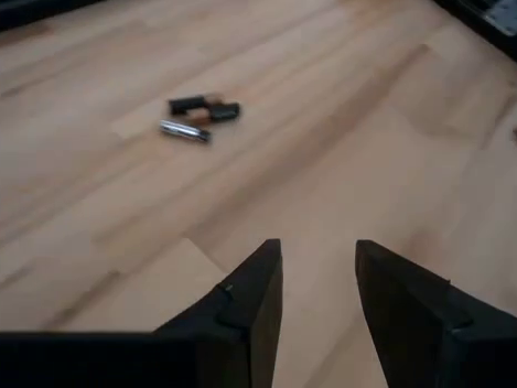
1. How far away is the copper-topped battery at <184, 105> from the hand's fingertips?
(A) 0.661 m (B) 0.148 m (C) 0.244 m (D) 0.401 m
C
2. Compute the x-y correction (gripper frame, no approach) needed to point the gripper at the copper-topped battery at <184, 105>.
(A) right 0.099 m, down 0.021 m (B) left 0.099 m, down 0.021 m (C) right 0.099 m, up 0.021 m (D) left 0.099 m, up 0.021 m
D
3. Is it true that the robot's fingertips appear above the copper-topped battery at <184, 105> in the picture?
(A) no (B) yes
A
